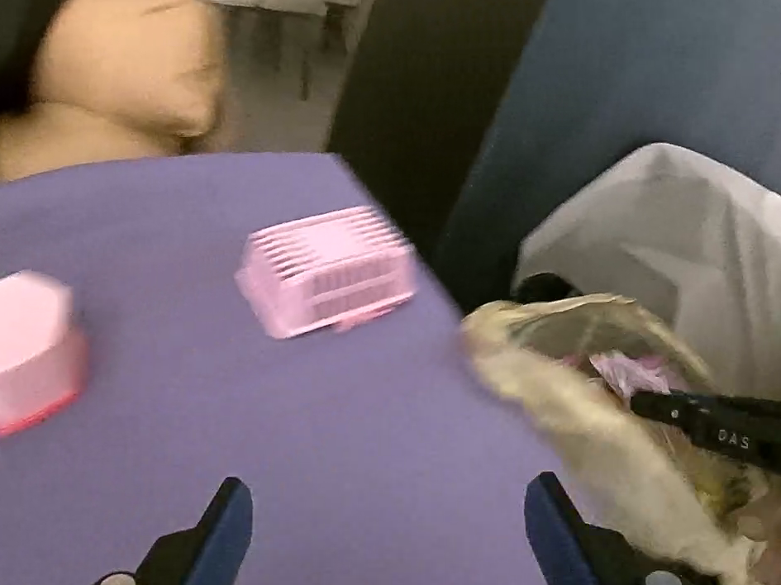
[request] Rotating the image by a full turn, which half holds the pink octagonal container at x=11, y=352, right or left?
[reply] Left.
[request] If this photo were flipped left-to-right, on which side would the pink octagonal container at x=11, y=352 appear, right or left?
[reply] Right.
